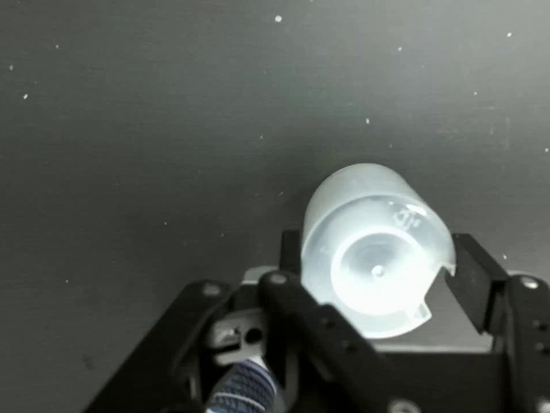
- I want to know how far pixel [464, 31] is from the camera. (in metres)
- 0.179 m
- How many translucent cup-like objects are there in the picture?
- There is one.
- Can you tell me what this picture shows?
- A black gripper is positioned around a translucent whitish cup-like object above a dark surface dotted with small pale specks.
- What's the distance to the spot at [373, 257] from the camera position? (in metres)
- 0.154 m
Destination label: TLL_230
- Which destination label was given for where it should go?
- The destination label is TLL_230.
